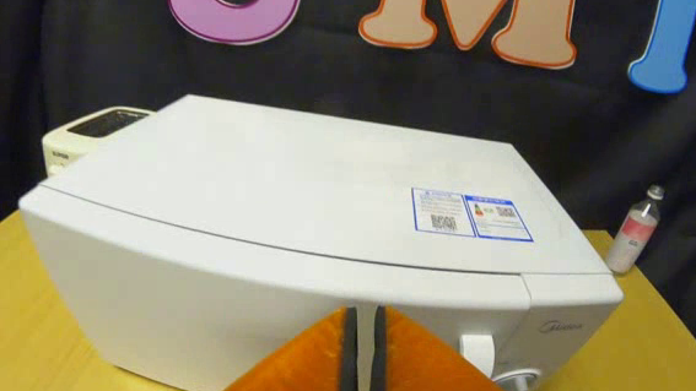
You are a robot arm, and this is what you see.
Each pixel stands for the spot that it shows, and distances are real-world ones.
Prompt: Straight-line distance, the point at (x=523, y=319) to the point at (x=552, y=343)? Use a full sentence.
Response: The vector from the point at (x=523, y=319) to the point at (x=552, y=343) has a length of 1.9 in.

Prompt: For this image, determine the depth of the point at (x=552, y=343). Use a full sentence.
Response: The range from the camera to the point at (x=552, y=343) is 8.5 in.

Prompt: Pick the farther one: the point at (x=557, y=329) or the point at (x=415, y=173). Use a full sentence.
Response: Between the point at (x=415, y=173) and the point at (x=557, y=329), the one that lies farther from the camera is the point at (x=415, y=173).

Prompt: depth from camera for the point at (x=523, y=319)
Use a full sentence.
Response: The point at (x=523, y=319) has a depth from the camera of 7.8 in.

